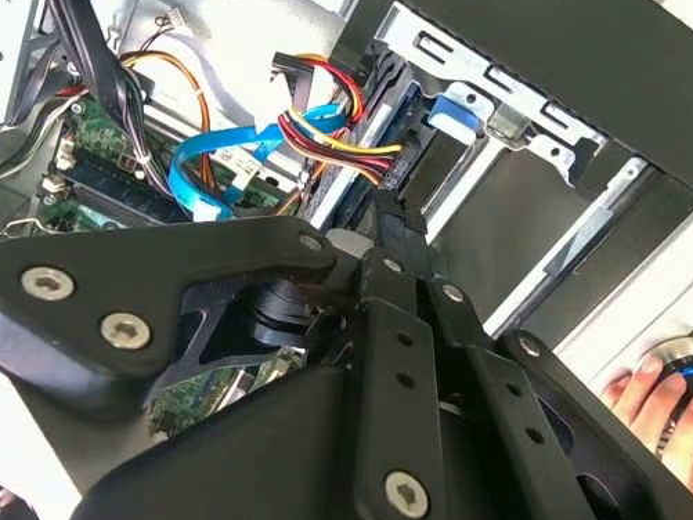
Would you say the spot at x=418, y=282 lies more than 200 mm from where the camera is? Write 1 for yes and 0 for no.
0
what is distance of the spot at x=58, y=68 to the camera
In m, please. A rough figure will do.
0.30
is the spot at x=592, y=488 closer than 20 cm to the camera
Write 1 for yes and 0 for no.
1
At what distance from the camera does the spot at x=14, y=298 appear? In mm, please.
66
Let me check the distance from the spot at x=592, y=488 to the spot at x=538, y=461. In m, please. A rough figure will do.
0.03
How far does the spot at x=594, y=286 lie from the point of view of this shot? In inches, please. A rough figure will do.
8
